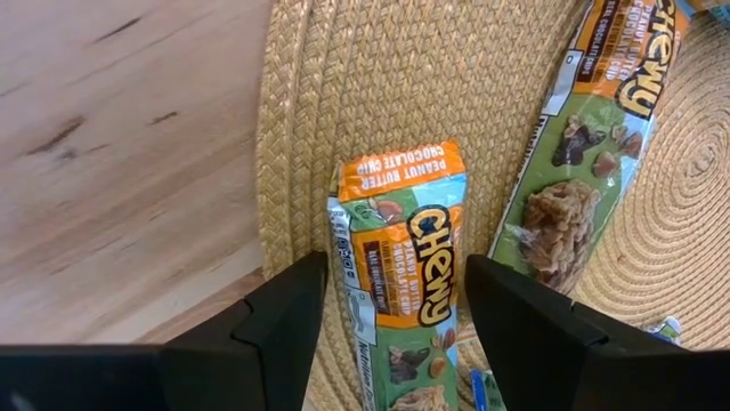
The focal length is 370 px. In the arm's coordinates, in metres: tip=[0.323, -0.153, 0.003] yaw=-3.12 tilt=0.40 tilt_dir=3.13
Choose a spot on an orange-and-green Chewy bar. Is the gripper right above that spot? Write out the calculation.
Orange-and-green Chewy bar: at (408, 299)
Going straight down, the gripper lands at: (402, 272)
Error right in the image ≈ -0.003 m
Error up in the image ≈ -0.002 m
Image right, in the arm's axes = (cos(yaw), sin(yaw)) = (cos(-3.12), sin(-3.12)) = (-1.000, -0.022)
Image up, in the arm's axes = (-sin(yaw), cos(yaw)) = (0.022, -1.000)
Move = error right * image right + error up * image up = -0.003 * (-1.000, -0.022) + (-0.002) * (0.022, -1.000) = (0.003, 0.002) m
New position = tip + move = (0.323, -0.153) + (0.003, 0.002) = (0.326, -0.151) m
Distance to move = sqrt(0.003^2 + 0.002^2) = 0.004 m
Lined up (within 0.02 m)? 0.004 < 0.02, so yes
